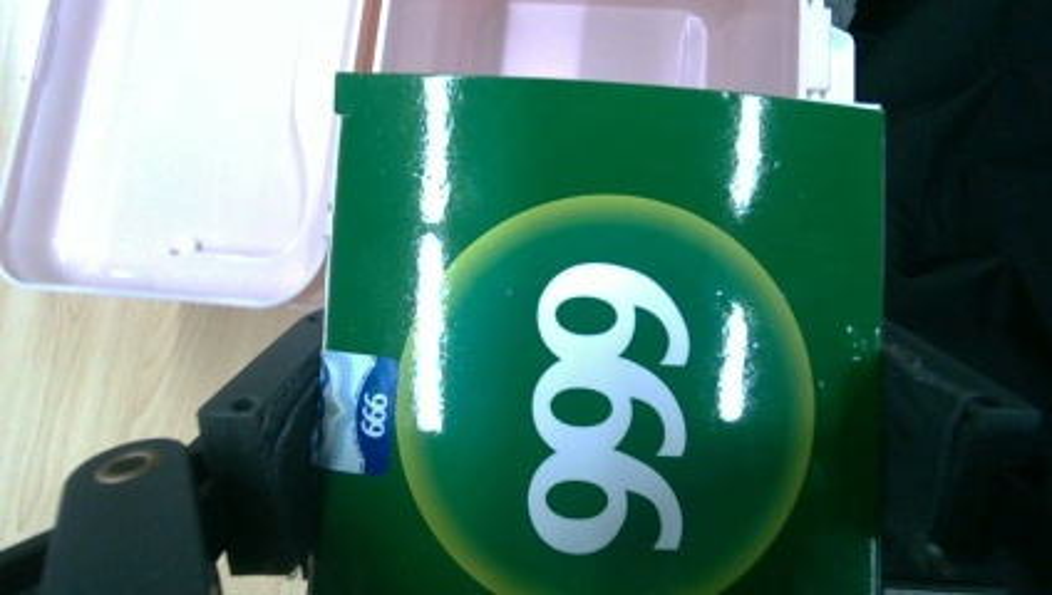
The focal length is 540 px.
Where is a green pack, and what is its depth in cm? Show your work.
Pixel: (601, 425)
Edge pixels: (328, 333), (878, 344)
Span in pixels = √((878 − 328)² + (344 − 333)²) = 550 px
Real span ≈ 7.6 cm
Distance from the camera = focal length × real span ÷ span in pixels = 540 × 7.6 ÷ 550 = 7.5 cm
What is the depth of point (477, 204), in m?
0.074
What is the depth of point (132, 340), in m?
0.323
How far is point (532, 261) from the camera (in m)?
0.074
